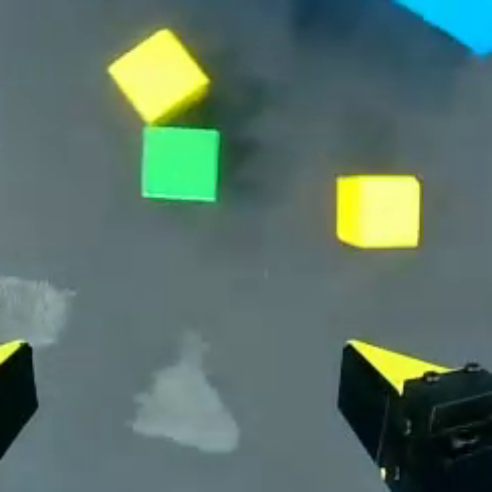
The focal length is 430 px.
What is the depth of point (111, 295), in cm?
19.9
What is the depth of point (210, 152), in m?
0.166
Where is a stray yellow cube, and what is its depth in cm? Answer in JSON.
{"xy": [380, 208], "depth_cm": 16.9}
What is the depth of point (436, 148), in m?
0.198
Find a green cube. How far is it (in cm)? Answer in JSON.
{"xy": [178, 158], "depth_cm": 16.7}
